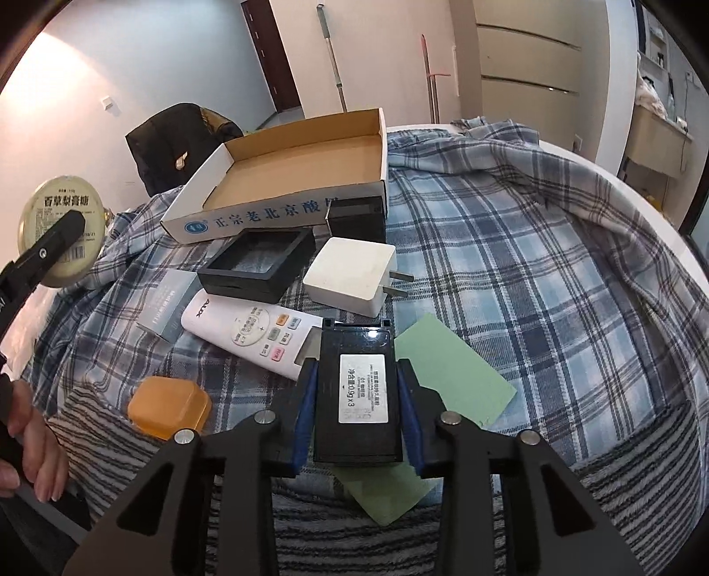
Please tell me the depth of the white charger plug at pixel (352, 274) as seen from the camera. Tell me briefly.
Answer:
16.2 cm.
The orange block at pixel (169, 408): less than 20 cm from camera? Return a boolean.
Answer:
True
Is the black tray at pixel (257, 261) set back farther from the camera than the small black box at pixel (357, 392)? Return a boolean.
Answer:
True
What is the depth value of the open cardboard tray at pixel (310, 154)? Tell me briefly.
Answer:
I'd estimate 31.6 cm.
